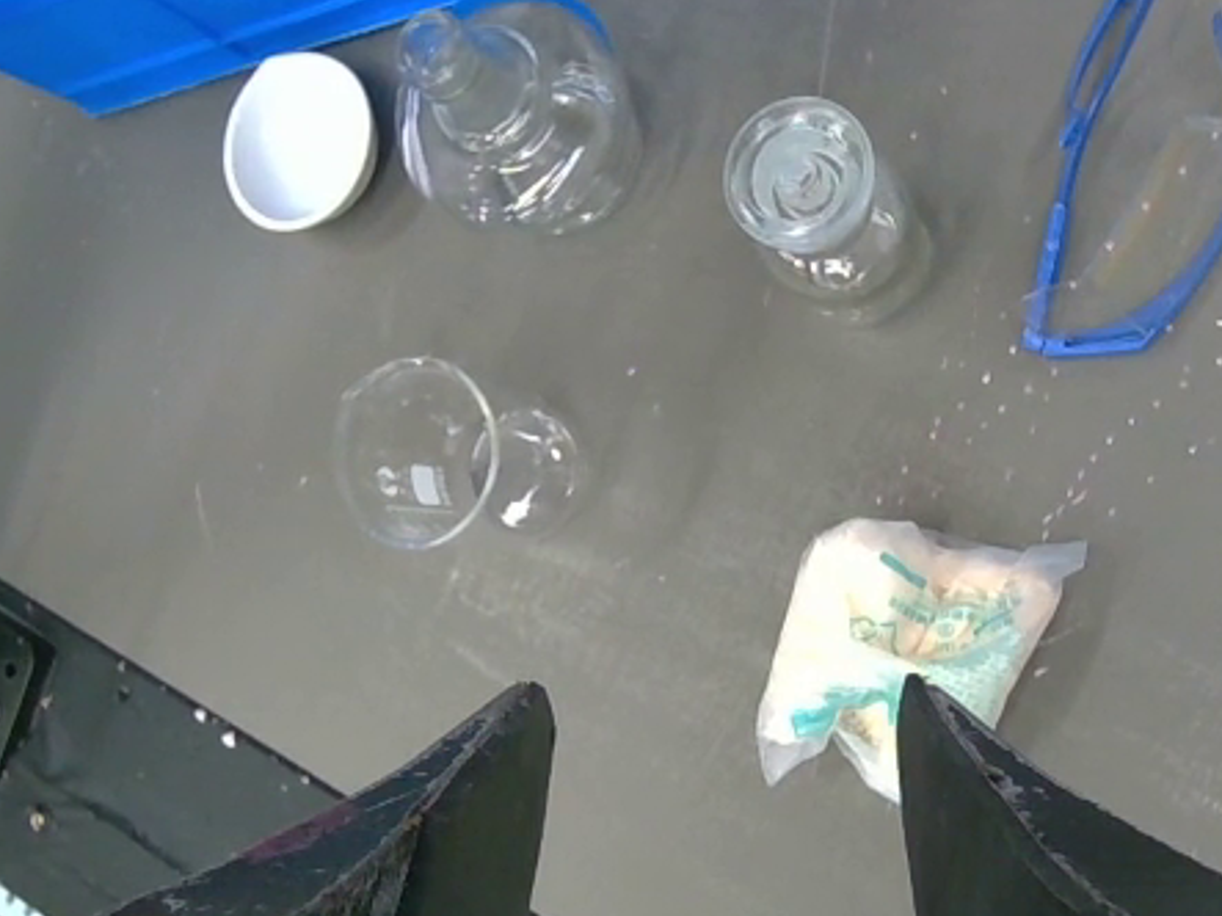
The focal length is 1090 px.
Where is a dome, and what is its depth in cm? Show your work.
Pixel: (299, 142)
Edges: (300, 53), (300, 230)
Span in pixels = 230 − 53 = 177 px
Actual span ≈ 6.5 cm
Depth = focal length × actual span ÷ span in pixels = 1090 × 6.5 ÷ 177 = 40.0 cm
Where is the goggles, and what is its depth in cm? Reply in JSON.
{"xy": [1157, 108], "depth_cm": 32.8}
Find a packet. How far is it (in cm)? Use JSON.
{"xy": [908, 646], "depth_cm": 31.9}
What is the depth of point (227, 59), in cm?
41.4
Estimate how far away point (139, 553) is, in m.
0.443
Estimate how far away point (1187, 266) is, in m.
0.326
